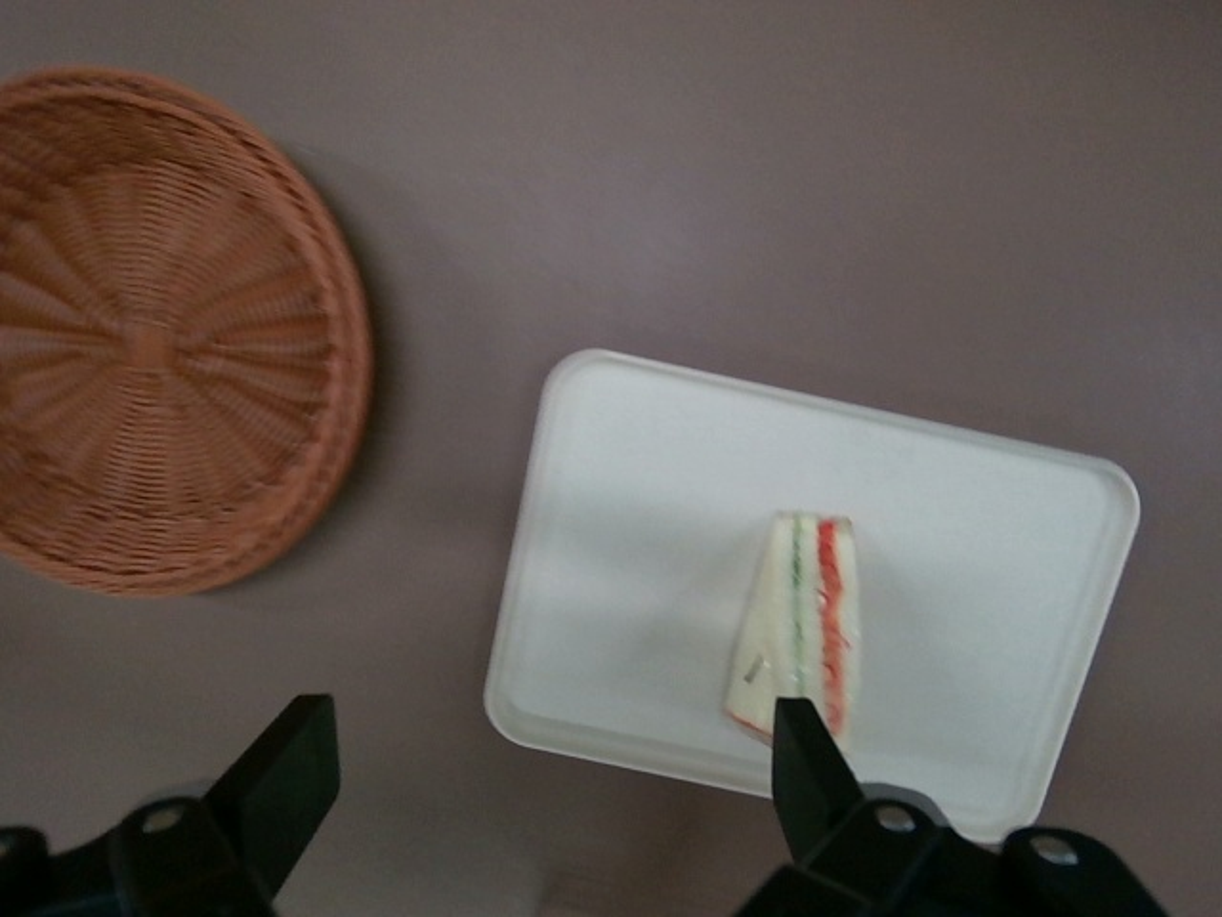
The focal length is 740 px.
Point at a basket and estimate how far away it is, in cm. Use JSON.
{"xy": [153, 325], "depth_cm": 45.1}
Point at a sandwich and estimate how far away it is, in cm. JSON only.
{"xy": [802, 627], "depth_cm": 47.1}
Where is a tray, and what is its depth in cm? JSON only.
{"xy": [611, 574], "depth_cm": 48.1}
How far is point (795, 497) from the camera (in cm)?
47.1
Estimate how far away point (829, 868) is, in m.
0.092
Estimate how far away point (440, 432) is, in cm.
46.9
